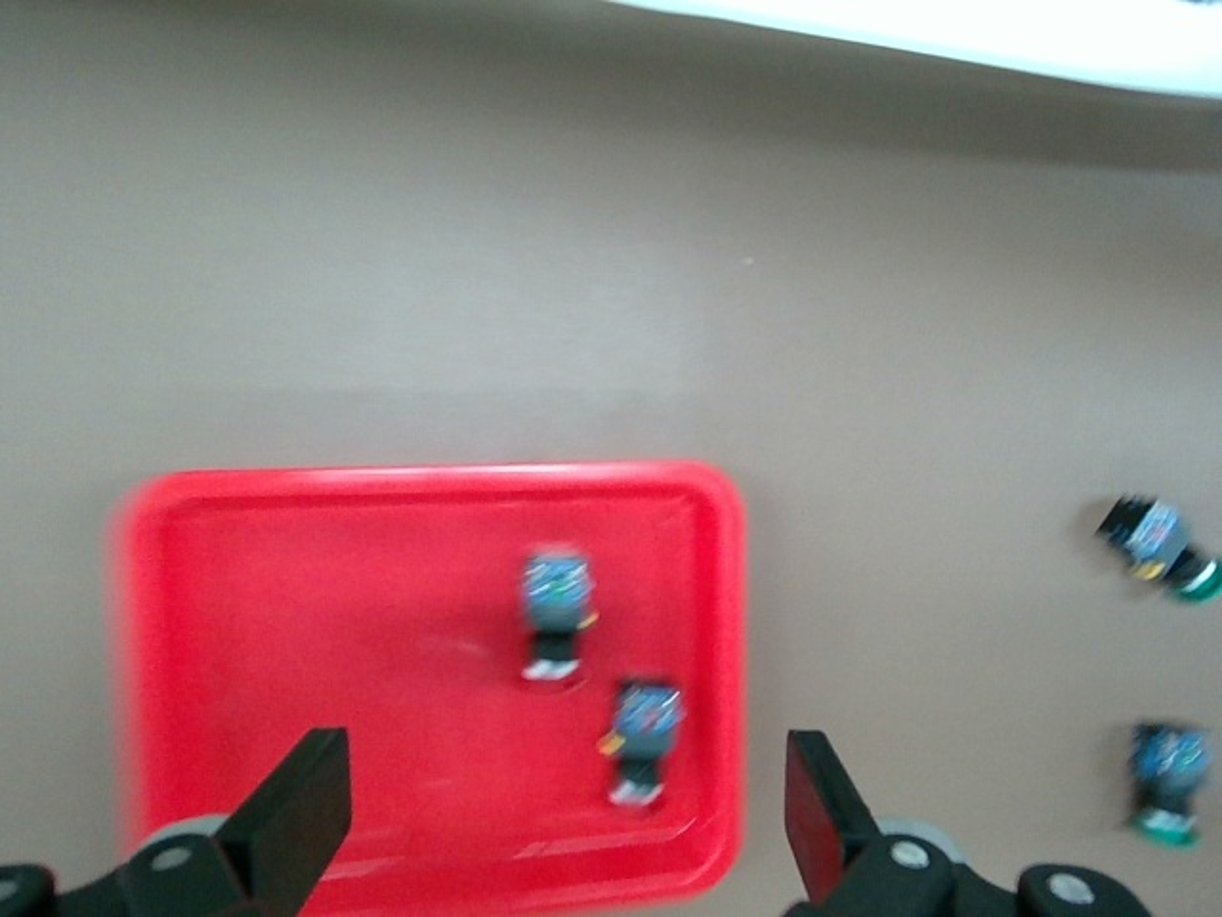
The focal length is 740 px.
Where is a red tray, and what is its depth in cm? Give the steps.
Location: (308, 612)
Opposite edges: (125, 698), (744, 685)
Apparent span = √((744 − 125)² + (698 − 685)²) = 619 px
True span ≈ 33.1 cm
Depth = focal length × true span ÷ apparent span = 740 × 33.1 ÷ 619 = 39.6 cm
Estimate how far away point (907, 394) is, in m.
0.474
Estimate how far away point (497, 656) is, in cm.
43.6
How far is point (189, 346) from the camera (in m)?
0.396
